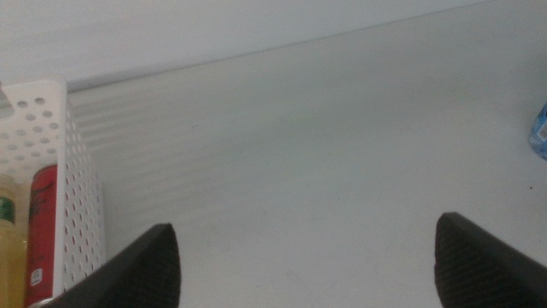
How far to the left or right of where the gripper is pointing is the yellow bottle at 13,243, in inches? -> 10.1 inches to the left, more or less.
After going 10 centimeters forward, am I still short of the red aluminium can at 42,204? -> yes
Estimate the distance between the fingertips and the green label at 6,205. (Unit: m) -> Approximately 0.421 meters.
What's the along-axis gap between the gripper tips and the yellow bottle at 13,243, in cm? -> Roughly 21.6 centimeters.
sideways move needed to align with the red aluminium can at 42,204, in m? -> Should be 0.248 meters to the left.
